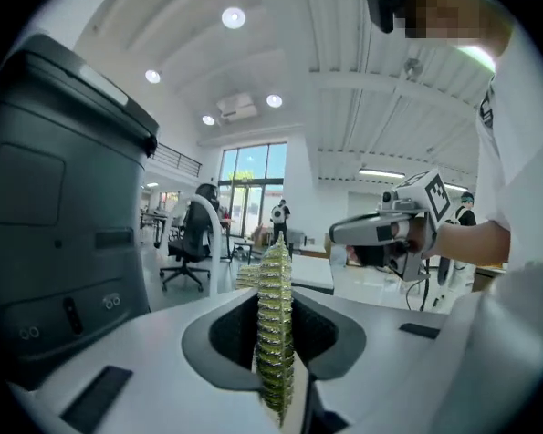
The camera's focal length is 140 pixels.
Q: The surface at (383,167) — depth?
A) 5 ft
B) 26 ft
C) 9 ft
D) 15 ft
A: C) 9 ft
